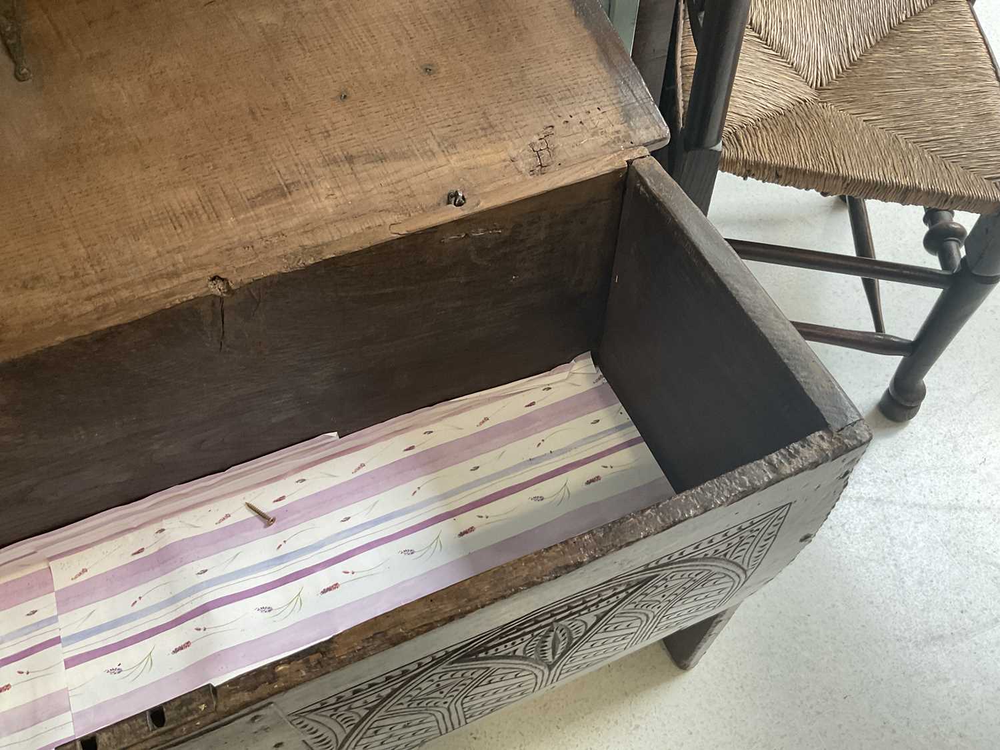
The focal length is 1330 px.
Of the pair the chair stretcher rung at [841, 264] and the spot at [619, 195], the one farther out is the chair stretcher rung at [841, 264].
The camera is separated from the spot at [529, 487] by 1.51 m.
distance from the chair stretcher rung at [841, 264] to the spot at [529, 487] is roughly 0.52 m
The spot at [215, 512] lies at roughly 1.50 m from the camera.
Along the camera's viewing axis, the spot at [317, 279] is 1.33 m out.
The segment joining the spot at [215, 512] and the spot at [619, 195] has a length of 0.57 m.
